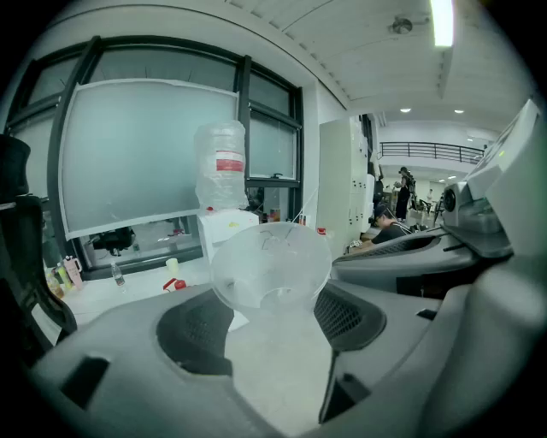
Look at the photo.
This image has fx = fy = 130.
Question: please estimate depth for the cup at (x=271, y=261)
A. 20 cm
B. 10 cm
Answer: B. 10 cm

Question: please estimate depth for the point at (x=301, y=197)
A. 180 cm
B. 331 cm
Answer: A. 180 cm

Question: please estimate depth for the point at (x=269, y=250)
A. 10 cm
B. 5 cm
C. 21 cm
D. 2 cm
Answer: A. 10 cm

